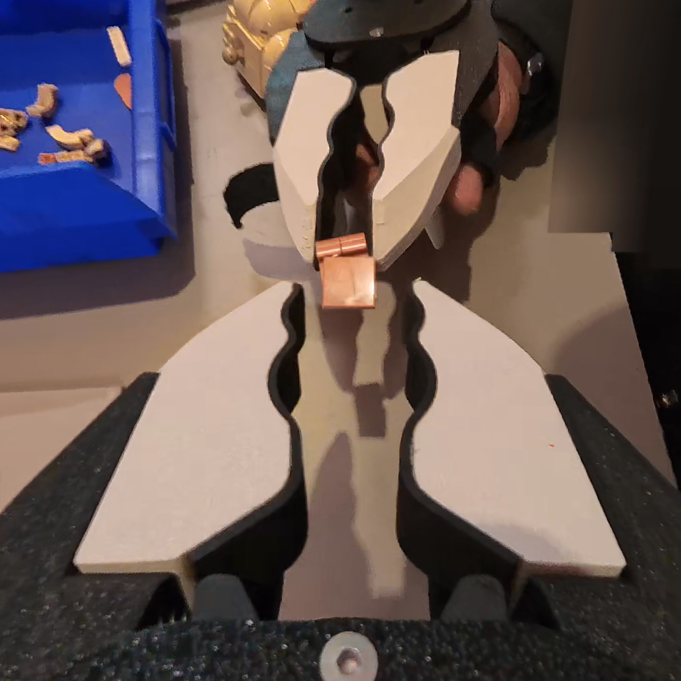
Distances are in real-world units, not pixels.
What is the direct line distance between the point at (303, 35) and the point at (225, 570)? Looks like 0.225 metres.
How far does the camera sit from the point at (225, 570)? I'd say 0.068 metres.
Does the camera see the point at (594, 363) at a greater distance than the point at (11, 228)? yes
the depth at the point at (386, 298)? 0.296 metres from the camera.
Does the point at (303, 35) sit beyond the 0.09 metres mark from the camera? yes
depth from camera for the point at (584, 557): 0.063 metres or so.
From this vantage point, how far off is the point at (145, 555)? Looks like 0.064 metres.
